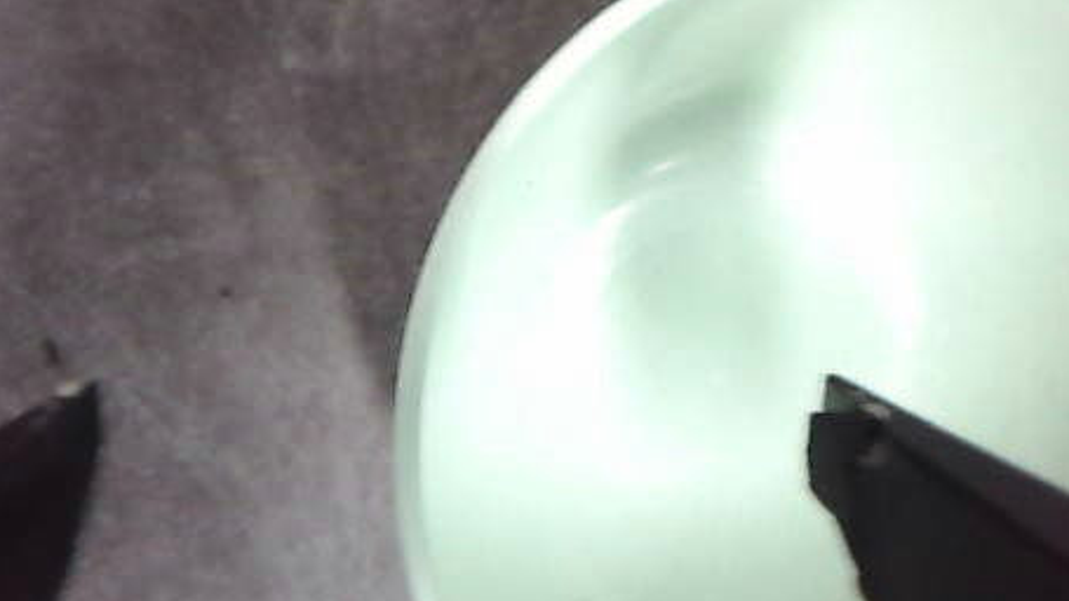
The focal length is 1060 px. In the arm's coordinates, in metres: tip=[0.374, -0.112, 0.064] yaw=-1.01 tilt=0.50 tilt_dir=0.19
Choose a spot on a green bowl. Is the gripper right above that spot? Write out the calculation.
Green bowl: pixel (877, 151)
Where the gripper would land: (441, 407)
Gap right in the picture: about 0.084 m
Gap up in the picture: about 0.040 m
Picture right, in the arm's axes = (cos(yaw), sin(yaw)) = (cos(-1.01), sin(-1.01)) = (0.532, -0.847)
Picture up, in the arm's axes = (-sin(yaw), cos(yaw)) = (0.847, 0.532)
Move = gap right * picture right + gap up * picture up = 0.084 * (0.532, -0.847) + 0.040 * (0.847, 0.532) = (0.079, -0.050) m
New position = tip + move = (0.374, -0.112) + (0.079, -0.050) = (0.453, -0.162) m
Distance to move = sqrt(0.079^2 + (-0.050)^2) = 0.093 m
Lined up (within 0.02 m)? 0.093 >= 0.02, so no
